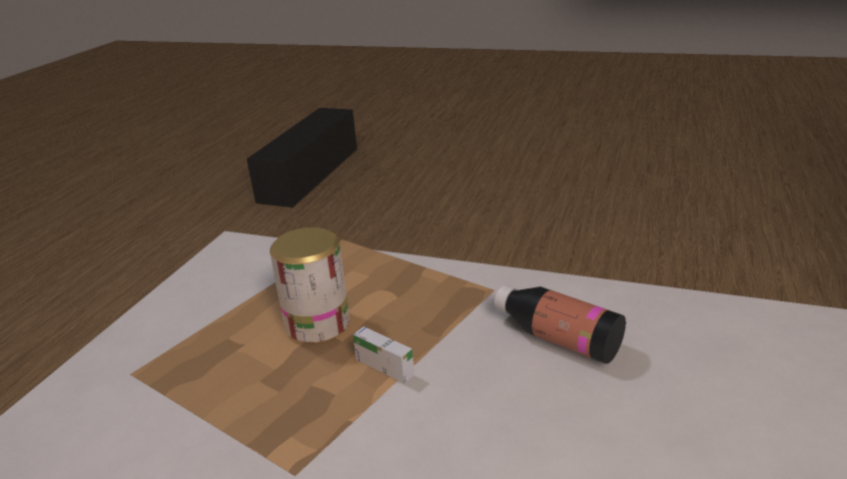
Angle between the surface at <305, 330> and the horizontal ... 90°
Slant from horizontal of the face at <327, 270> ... 90°
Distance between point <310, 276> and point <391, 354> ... 5 inches
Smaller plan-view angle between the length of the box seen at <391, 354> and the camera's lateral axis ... 38°
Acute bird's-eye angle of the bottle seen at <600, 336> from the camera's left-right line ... 39°
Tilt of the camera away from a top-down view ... 61°
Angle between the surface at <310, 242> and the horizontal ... 0°
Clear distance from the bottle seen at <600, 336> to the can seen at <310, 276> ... 6 inches
